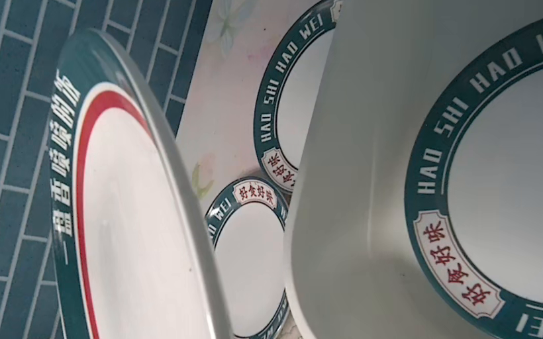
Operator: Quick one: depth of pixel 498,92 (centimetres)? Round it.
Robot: Roughly 30 centimetres.
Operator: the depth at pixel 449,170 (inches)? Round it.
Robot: Roughly 12 inches.
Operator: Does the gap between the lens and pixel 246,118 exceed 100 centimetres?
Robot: No
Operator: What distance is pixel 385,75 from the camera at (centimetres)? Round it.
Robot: Looks like 33 centimetres.
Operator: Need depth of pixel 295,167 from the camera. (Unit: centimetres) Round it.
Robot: The camera is 44 centimetres from pixel 295,167.
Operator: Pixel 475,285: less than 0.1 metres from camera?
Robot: No
